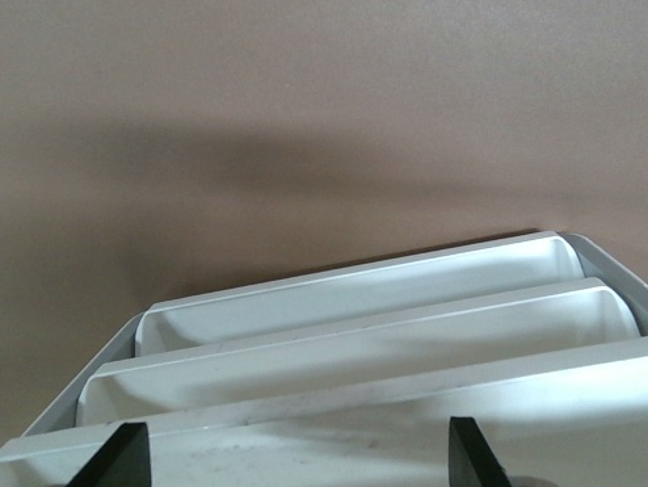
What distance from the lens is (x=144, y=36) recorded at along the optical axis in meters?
0.277

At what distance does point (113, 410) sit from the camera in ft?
0.816

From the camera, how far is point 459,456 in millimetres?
134

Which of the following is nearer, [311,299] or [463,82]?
[463,82]

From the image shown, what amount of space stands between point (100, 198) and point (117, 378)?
116 millimetres

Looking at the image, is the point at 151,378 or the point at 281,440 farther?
the point at 151,378

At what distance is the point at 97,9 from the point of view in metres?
0.274

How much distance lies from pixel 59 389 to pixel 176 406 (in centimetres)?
16.7

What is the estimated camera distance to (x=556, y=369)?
0.158m

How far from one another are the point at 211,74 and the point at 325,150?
0.076 meters

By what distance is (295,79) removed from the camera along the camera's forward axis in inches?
11.02

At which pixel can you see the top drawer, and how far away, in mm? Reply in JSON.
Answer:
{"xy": [356, 470], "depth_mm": 176}

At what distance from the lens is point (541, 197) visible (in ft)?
0.962

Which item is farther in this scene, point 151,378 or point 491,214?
point 491,214

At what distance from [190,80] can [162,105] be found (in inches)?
0.89

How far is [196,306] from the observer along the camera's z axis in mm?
316

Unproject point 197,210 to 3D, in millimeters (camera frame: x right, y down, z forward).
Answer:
(-77, -20, 311)

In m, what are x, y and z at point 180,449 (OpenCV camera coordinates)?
(-0.051, 0.073, 0.180)
